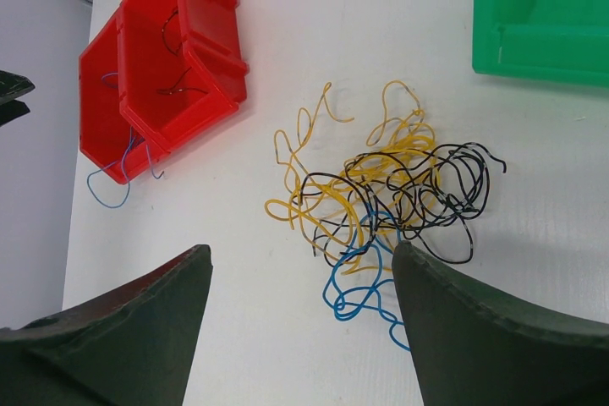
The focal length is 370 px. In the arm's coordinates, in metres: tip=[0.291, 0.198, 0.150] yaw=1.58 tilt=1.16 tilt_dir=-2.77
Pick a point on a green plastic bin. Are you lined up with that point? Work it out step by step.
Green plastic bin: at (577, 41)
Spot straight below the gripper: (427, 253)
Error right in the image ≈ 0.095 m
Error up in the image ≈ 0.100 m
Image right, in the arm's axes = (cos(yaw), sin(yaw)) = (cos(1.58), sin(1.58)) = (-0.009, 1.000)
Image up, in the arm's axes = (-sin(yaw), cos(yaw)) = (-1.000, -0.009)
Move = error right × image right + error up × image up = 0.095 × (-0.009, 1.000) + 0.100 × (-1.000, -0.009) = (-0.101, 0.094) m
Goal = tip + move = (0.291, 0.198) + (-0.101, 0.094) = (0.190, 0.292) m
Distance to move = √((-0.101)² + 0.094²) = 0.138 m
Lined up (within 0.02 m)? 0.138 ≥ 0.02, so no
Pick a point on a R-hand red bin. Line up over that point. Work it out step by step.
R-hand red bin: at (150, 23)
Spot straight below the gripper: (427, 253)
Error right in the image ≈ -0.300 m
Error up in the image ≈ 0.279 m
Image right, in the arm's axes = (cos(yaw), sin(yaw)) = (cos(1.58), sin(1.58)) = (-0.009, 1.000)
Image up, in the arm's axes = (-sin(yaw), cos(yaw)) = (-1.000, -0.009)
Move = error right × image right + error up × image up = -0.300 × (-0.009, 1.000) + 0.279 × (-1.000, -0.009) = (-0.276, -0.303) m
Goal = tip + move = (0.291, 0.198) + (-0.276, -0.303) = (0.015, -0.105) m
Distance to move = √((-0.276)² + (-0.303)²) = 0.410 m
Lined up already (within 0.02 m)? 0.410 ≥ 0.02, so no
